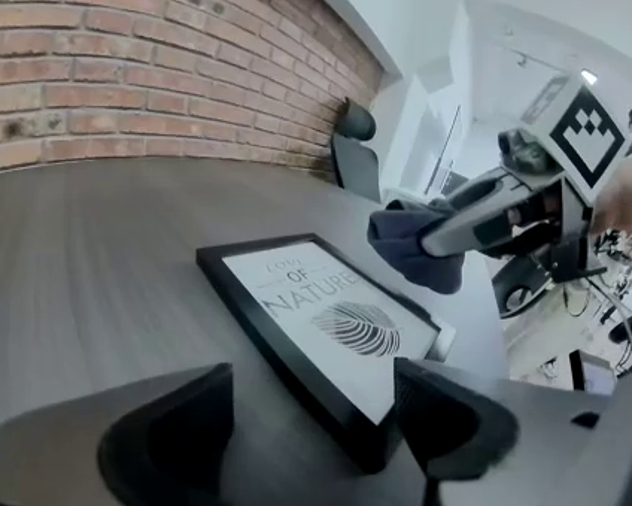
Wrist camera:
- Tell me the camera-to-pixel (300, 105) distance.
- 0.812 m.
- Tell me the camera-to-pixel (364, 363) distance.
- 0.138 m.
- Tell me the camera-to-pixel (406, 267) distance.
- 0.206 m.
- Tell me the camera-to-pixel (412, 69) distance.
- 1.054 m.
